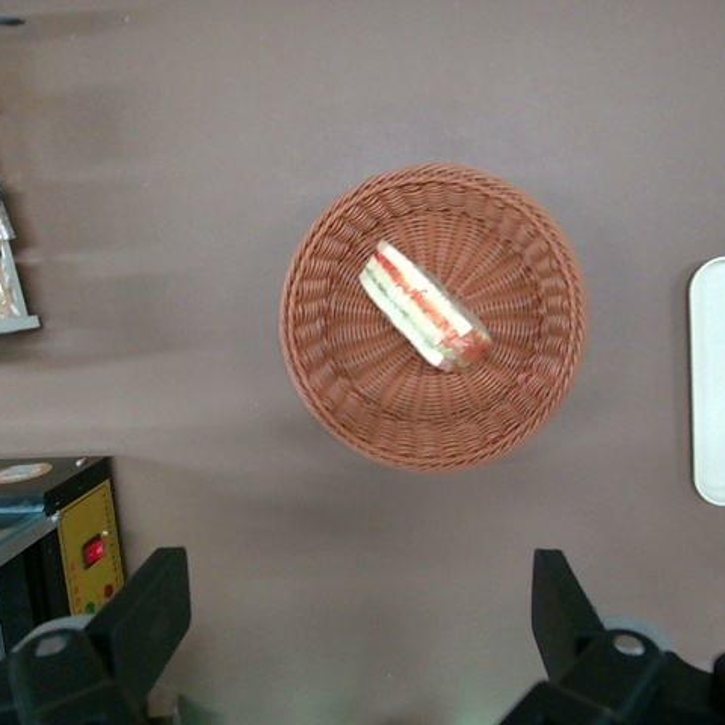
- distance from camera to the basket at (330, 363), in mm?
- 608mm
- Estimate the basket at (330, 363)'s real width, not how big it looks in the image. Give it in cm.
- 29.3cm
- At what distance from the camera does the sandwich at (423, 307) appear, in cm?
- 50.9cm
